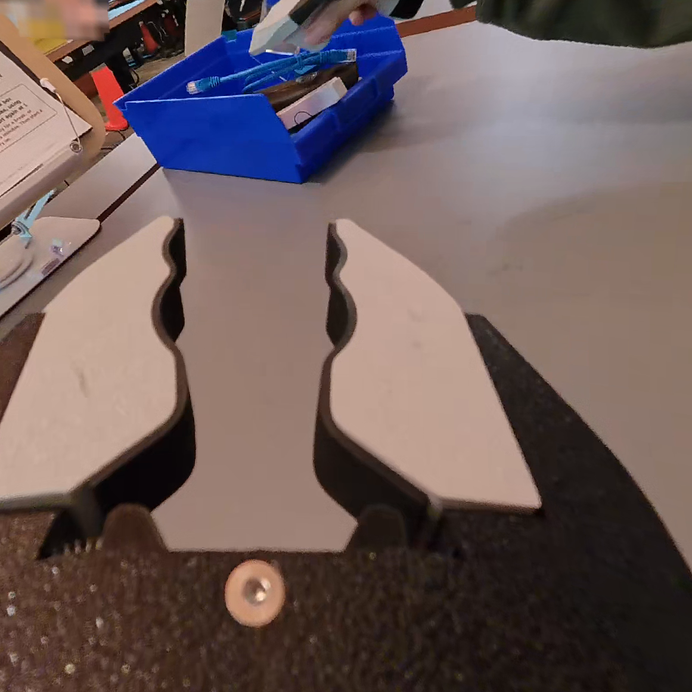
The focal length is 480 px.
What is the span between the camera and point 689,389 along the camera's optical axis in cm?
25.4

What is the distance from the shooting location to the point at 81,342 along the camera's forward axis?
7.8 cm

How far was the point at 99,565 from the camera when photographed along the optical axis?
2.03 inches

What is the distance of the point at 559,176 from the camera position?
1.232 feet

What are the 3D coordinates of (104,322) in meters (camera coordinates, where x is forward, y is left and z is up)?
(0.083, 0.046, 0.005)

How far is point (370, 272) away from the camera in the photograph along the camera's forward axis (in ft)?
0.342

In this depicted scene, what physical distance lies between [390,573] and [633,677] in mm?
24

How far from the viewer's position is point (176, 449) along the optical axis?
7.1cm

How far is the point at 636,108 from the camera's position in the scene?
40.9 cm

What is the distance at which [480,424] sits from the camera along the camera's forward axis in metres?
0.079

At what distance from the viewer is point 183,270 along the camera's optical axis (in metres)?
0.115

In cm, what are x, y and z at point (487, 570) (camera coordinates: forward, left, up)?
(6.3, -1.4, -2.4)

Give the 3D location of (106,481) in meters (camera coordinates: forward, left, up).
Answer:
(0.063, 0.032, -0.017)
